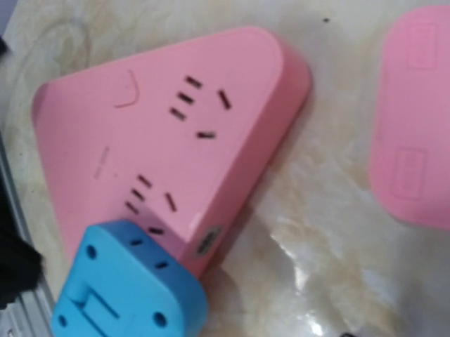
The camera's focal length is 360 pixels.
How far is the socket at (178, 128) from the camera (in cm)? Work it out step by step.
Real size ≈ 8.2 cm
Endpoints: (157, 50), (212, 252)
Apparent size = √((212 − 157)² + (252 − 50)²) = 209 px
Distance from the camera = focal length × real size / apparent size = 360 × 8.2 / 209 = 14.1 cm
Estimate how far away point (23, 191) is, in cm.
29.0
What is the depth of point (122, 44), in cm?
21.1
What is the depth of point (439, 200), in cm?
8.7
